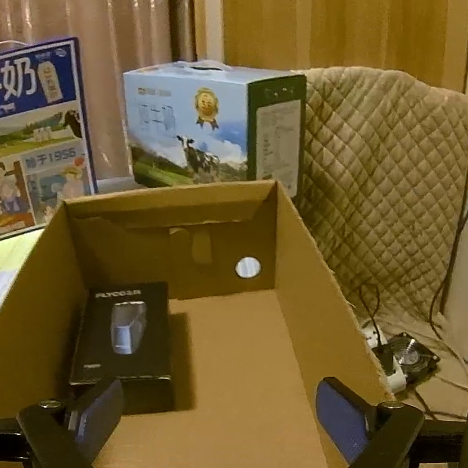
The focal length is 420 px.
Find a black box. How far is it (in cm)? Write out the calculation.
Position in the image: (125, 330)
Opposite edges: (74, 352), (169, 346)
Size in the image = √((169 − 74)² + (352 − 346)²) = 95 px
True size ≈ 7.9 cm
Depth = focal length × true size ÷ size in the image = 420 × 7.9 ÷ 95 = 34.9 cm
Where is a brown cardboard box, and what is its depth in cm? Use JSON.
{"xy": [253, 345], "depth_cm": 39.4}
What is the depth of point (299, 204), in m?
0.65
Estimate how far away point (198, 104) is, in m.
0.53
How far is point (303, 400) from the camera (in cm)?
33.7
